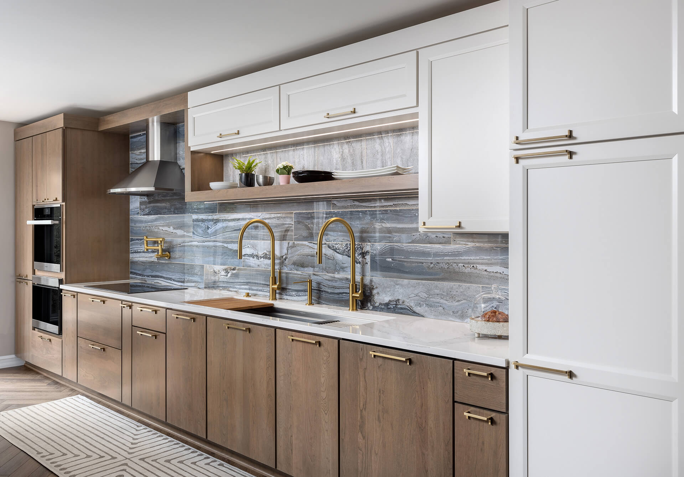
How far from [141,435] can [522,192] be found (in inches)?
115

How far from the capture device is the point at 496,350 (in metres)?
2.04

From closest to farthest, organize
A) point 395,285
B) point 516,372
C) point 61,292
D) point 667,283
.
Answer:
point 667,283 → point 516,372 → point 395,285 → point 61,292

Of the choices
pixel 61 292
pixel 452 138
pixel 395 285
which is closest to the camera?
pixel 452 138

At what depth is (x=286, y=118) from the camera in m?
3.12

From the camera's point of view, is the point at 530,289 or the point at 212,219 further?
the point at 212,219

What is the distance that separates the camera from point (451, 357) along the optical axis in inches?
81.1

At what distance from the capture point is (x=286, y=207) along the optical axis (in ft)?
11.9

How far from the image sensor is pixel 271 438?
2.77 m

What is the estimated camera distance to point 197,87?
3928 millimetres

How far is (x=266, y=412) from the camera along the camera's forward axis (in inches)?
110

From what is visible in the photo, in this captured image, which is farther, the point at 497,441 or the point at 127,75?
the point at 127,75

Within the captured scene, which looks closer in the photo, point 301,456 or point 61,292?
point 301,456

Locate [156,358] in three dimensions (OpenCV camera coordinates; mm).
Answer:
(-1246, 810, 3496)

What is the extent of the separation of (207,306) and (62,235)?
2.19 m

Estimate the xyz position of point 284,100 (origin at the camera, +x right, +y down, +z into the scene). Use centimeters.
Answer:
(-34, -83, 312)

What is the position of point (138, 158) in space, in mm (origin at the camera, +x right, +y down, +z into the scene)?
(-1938, -763, 4934)

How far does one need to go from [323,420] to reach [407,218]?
1.19 m

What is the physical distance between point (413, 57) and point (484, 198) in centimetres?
80

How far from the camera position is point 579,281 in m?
1.78

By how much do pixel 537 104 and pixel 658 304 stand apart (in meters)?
0.79

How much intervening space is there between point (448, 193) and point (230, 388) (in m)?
1.67

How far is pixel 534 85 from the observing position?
1878 millimetres
